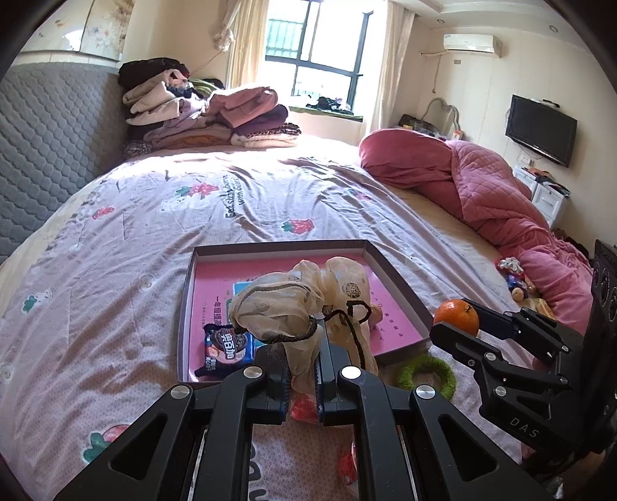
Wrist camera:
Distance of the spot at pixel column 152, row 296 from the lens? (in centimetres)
Roughly 27.6 cm.
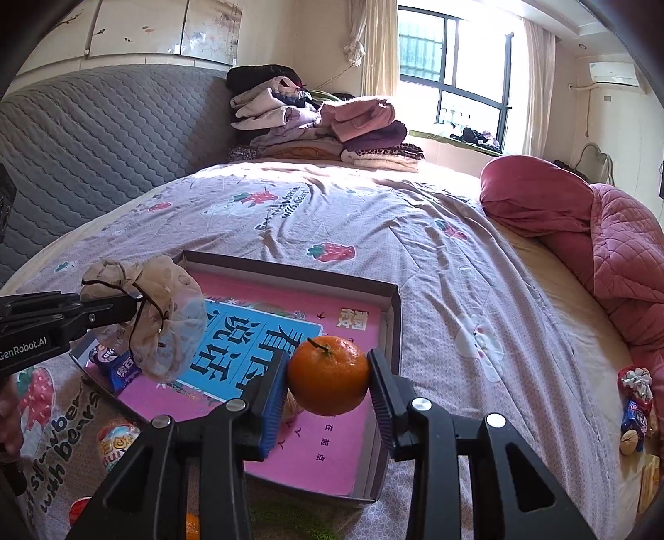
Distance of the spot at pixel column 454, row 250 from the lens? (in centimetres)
Roughly 40.8 cm.
